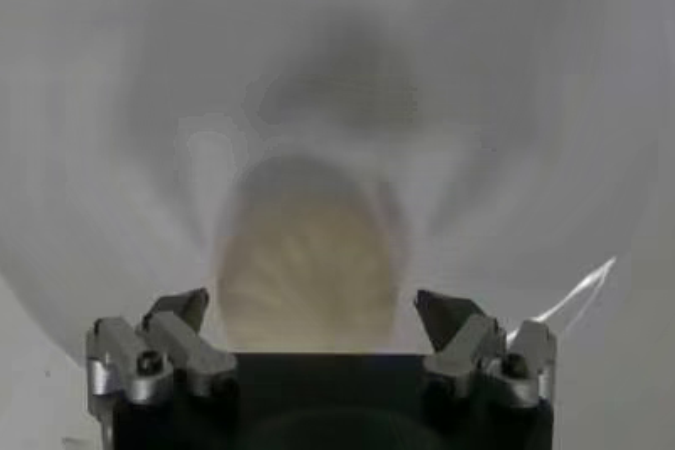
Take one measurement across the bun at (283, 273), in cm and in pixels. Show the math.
True size ≈ 8.4 cm
Opposite edges: (219, 273), (396, 273)
Size in pixels = 396 - 219 = 177 px
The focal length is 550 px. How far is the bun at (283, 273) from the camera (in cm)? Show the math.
Depth = focal length * true size / size in pixels = 550 * 8.4 / 177 = 26.1 cm
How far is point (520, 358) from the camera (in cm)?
15.6
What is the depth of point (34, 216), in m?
0.247
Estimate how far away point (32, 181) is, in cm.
24.6
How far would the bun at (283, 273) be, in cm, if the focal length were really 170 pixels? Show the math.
Depth = focal length * true size / size in pixels = 170 * 8.4 / 177 = 8.1 cm
